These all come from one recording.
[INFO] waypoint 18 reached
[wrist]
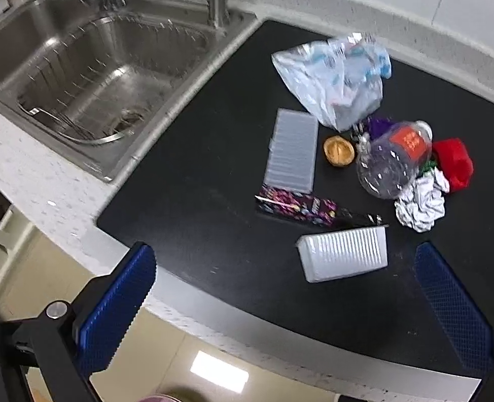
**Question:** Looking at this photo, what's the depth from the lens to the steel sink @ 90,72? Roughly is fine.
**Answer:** 58 cm.

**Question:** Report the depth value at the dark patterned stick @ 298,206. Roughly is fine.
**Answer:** 30 cm.

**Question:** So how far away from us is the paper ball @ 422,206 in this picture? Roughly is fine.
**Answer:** 28 cm.

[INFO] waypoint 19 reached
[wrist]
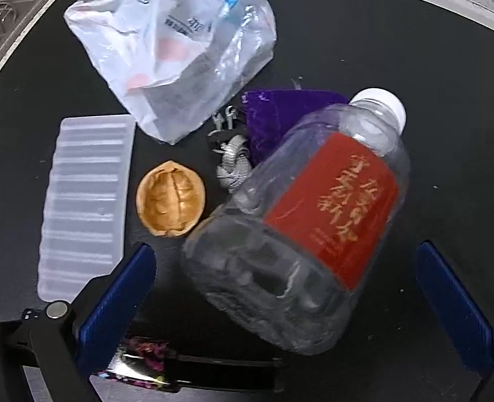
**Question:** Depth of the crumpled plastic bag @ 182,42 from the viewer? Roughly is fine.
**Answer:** 15 cm.

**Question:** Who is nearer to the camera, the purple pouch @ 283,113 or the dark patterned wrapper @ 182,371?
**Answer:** The dark patterned wrapper.

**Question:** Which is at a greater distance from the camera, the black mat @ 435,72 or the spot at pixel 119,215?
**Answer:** The black mat @ 435,72.

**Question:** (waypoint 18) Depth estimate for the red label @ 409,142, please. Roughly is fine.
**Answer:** 27 cm.

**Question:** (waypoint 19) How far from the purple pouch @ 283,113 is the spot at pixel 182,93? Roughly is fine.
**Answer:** 5 cm.

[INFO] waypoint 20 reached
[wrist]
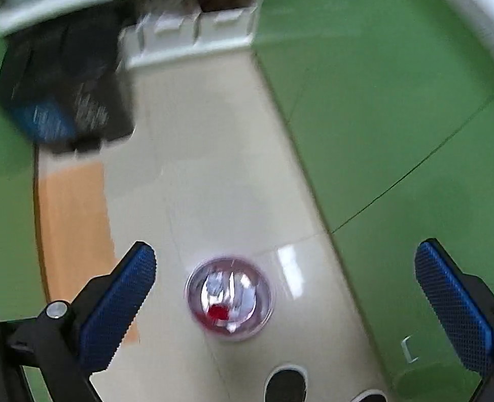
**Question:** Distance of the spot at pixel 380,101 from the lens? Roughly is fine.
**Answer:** 51 cm.

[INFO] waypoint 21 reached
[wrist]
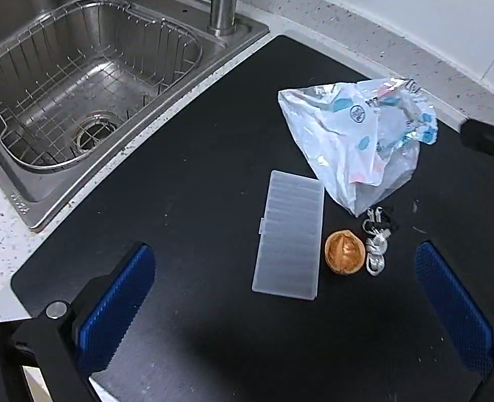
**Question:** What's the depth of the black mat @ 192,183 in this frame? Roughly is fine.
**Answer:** 27 cm.

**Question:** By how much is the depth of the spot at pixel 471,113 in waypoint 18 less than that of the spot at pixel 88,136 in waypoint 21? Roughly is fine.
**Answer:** 9 cm.

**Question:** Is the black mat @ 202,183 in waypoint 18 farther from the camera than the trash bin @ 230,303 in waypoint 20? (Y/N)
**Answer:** N.

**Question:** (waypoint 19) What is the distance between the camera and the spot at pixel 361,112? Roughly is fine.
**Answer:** 11 cm.

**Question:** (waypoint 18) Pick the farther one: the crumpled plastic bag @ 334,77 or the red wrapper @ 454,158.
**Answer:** The crumpled plastic bag.

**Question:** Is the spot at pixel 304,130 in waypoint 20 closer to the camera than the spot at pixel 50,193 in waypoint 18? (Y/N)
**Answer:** N.

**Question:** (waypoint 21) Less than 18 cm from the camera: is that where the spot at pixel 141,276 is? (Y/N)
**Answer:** Y.

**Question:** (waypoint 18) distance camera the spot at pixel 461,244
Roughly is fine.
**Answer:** 29 cm.

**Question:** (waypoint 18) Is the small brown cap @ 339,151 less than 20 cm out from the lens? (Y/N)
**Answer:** N.

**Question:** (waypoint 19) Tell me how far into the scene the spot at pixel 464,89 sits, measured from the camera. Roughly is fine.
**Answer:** 19 cm.

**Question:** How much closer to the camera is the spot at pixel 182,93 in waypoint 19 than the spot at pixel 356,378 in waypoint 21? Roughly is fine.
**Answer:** 5 cm.

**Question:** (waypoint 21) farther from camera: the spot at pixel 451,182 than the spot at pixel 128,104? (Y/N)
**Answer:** N.

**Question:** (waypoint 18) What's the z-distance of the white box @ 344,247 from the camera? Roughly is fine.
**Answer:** 25 cm.

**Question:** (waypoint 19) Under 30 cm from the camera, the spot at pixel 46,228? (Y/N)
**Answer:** Y.

